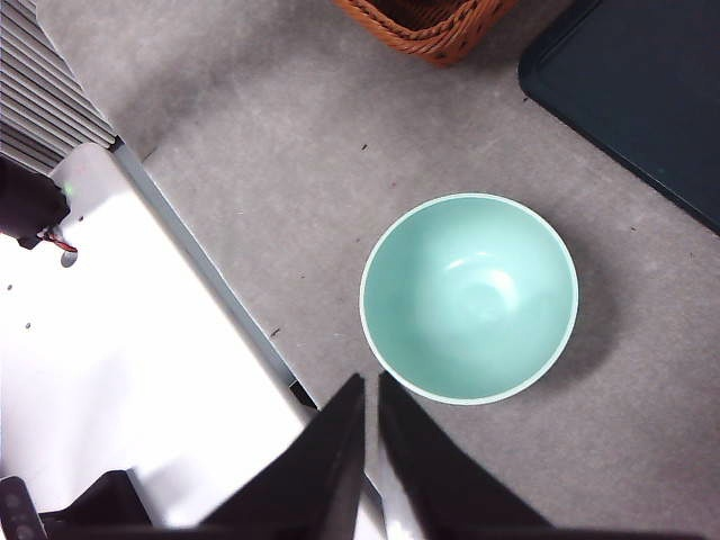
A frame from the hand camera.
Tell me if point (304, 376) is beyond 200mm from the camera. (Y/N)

Y

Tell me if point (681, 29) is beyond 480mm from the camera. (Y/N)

N

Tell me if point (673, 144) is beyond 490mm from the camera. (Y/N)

N

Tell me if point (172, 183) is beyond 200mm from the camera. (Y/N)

Y

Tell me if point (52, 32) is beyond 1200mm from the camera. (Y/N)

N

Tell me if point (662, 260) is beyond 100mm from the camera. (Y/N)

Y

